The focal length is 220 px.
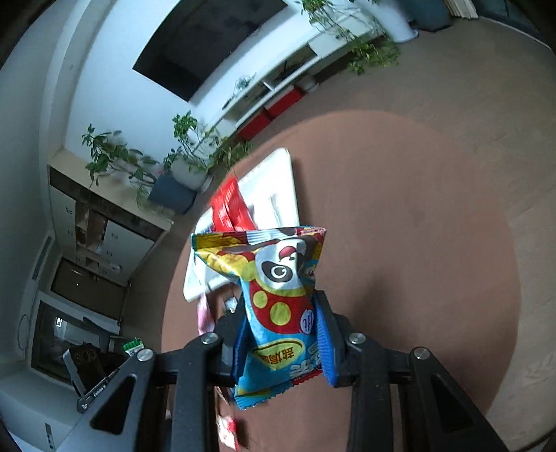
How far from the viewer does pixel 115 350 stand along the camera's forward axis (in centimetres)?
290.0

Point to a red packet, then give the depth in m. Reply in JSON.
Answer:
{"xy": [229, 208], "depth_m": 0.344}

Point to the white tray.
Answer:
(281, 179)

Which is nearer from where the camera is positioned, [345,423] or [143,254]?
[345,423]

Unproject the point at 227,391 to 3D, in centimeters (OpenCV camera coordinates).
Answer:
(-6.8, 21.5, 22.4)

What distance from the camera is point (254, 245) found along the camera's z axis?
109 millimetres

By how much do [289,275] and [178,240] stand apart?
2.579 metres

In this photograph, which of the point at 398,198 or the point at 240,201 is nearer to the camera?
the point at 398,198

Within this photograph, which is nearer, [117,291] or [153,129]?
[153,129]

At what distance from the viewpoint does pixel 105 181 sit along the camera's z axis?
7.457 feet

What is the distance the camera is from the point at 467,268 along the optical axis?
0.117 meters

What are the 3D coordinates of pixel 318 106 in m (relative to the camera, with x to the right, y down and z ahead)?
(0.299, -0.899, 1.463)

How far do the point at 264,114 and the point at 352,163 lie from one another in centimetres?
191.7

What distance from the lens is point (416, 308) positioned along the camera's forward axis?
0.448 feet

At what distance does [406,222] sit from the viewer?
0.177 meters

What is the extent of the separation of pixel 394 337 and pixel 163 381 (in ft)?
0.519

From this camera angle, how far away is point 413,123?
0.704 feet

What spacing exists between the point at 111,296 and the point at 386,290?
5.418 m

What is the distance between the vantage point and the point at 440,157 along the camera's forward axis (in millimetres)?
172
